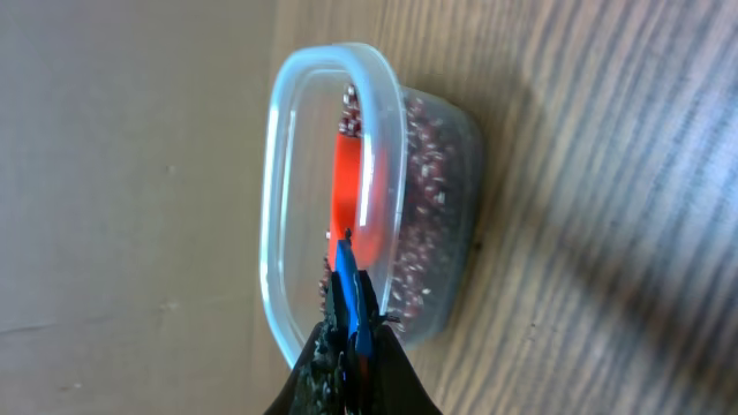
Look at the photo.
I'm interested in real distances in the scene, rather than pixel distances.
What distance separates the spot at pixel (143, 315) from the spot at pixel (332, 51)?
~48.5 centimeters
Camera distance of the spot at pixel (143, 315)?
~48.6 centimeters
From this vantage point, how far off is the spot at pixel (676, 97)?
~11.3 centimeters
How far does the spot at pixel (557, 332) lie from the point of view of this shot?
~14.7 centimeters
Camera-to-spot at pixel (663, 204) range?
~11.7 centimeters
